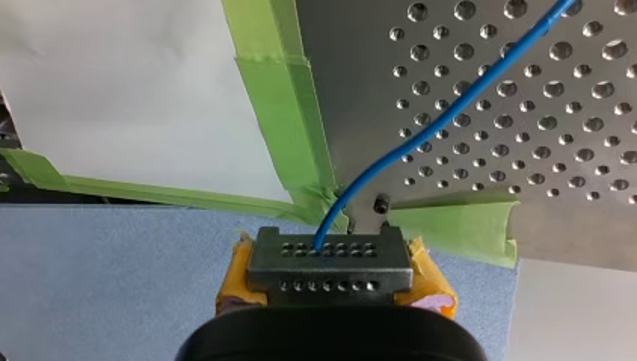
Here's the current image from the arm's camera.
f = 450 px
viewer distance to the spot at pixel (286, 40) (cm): 24.0
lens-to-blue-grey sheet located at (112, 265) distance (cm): 47.3
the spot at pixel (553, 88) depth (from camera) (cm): 21.7
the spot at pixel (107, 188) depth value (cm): 42.8
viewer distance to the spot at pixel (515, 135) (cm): 24.0
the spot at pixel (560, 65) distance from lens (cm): 20.5
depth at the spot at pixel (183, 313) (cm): 49.4
